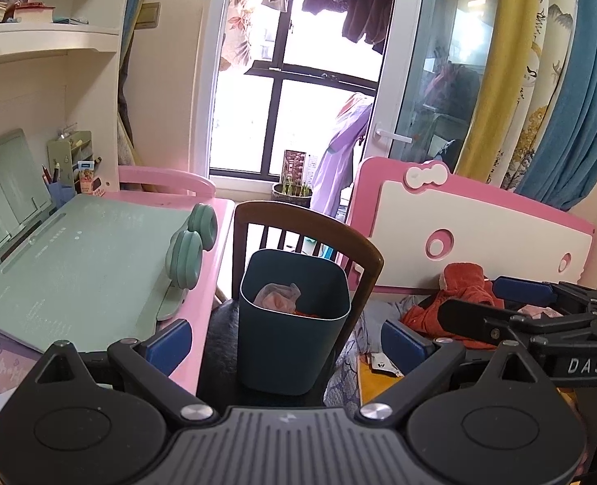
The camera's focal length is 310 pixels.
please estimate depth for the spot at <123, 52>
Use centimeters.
66.0 centimeters.
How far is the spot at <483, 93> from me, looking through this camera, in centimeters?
82.1 centimeters.
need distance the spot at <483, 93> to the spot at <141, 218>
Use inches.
43.9 inches.
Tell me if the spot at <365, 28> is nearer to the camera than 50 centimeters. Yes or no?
No.
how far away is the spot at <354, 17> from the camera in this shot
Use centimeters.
132.6 centimeters.
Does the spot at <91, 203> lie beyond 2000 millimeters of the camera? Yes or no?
No.
